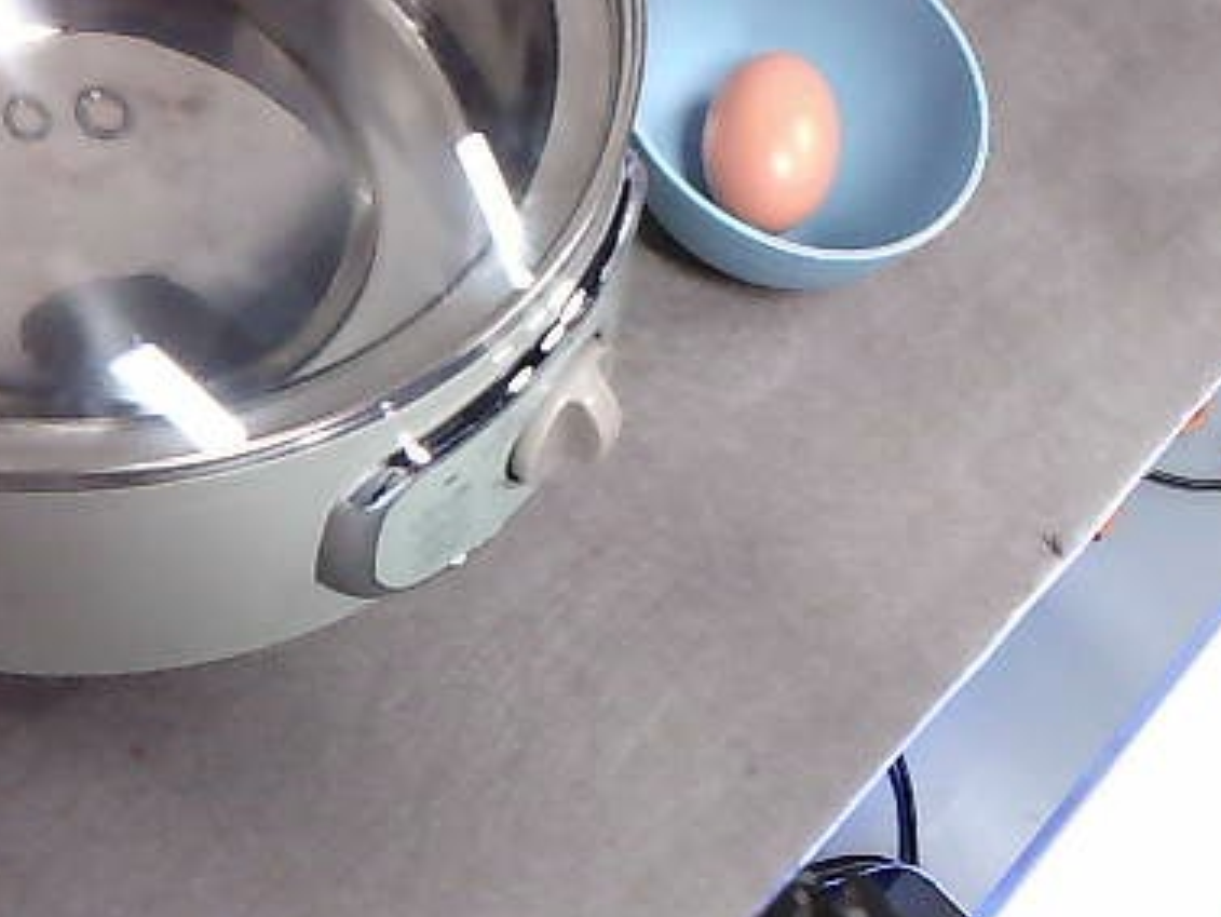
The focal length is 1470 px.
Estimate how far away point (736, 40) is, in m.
0.478
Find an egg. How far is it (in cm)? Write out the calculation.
Position in the image: (772, 131)
Edge pixels: (704, 142), (840, 142)
Size in the image = 840 - 704 = 136 px
True size ≈ 4.3 cm
Depth = focal length × true size / size in the image = 1470 × 4.3 / 136 = 46.5 cm
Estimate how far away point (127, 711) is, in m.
0.378
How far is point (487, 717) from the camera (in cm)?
40.6
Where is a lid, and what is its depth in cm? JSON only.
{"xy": [179, 212], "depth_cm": 38.3}
